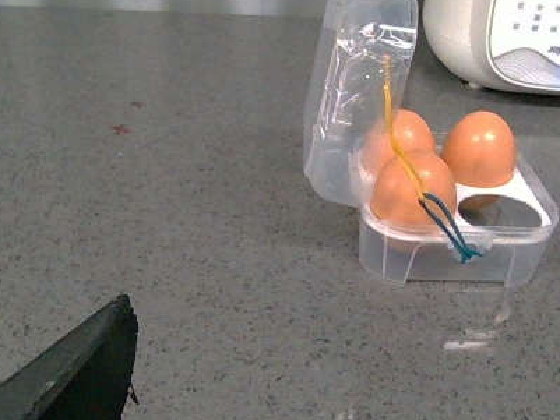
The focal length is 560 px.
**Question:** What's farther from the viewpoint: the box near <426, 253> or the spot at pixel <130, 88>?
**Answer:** spot at pixel <130, 88>

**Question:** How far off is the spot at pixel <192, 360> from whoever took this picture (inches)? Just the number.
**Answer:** 9

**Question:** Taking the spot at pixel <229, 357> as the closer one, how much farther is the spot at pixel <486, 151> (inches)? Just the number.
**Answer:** 2

